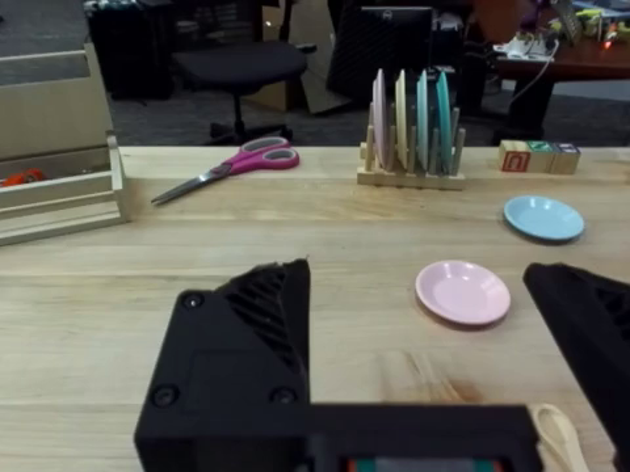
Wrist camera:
Compute the depth of the surface at [135, 384] in camera coordinates.
(1) 34.4 cm (2) 66.7 cm
1
Compute the depth of the surface at [120, 304] in camera coordinates.
(1) 41.0 cm (2) 24.9 cm
1
Compute the depth of the surface at [567, 371] in camera coordinates.
(1) 16.8 cm (2) 35.9 cm
2
